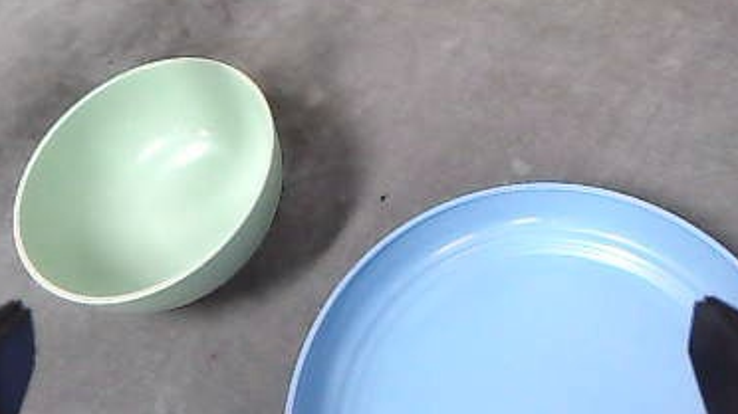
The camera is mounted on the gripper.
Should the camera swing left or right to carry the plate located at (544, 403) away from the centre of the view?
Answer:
Left.
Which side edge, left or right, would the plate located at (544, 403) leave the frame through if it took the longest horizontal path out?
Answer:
Left.
